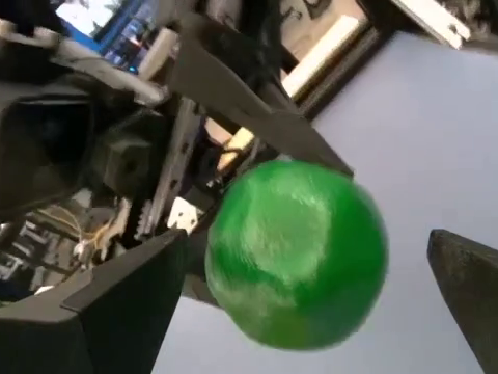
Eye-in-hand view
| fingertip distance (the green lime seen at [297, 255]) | 1.6 centimetres. |
